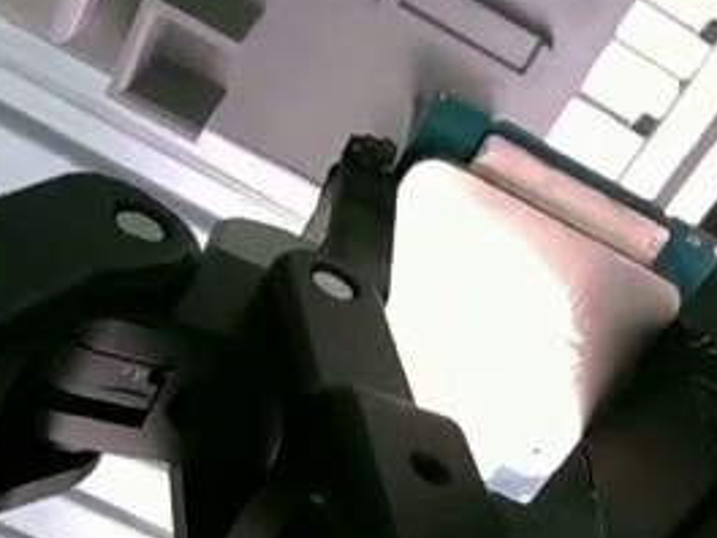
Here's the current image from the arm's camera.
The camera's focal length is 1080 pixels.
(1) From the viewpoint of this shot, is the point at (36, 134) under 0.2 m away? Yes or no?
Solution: No.
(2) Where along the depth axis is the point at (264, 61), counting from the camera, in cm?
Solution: 39.1 cm.
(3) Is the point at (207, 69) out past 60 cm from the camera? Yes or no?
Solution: No.
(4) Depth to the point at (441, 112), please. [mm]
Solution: 138 mm.
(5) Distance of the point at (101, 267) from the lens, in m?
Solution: 0.099 m.
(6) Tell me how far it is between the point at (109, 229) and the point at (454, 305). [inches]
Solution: 2.2 in.
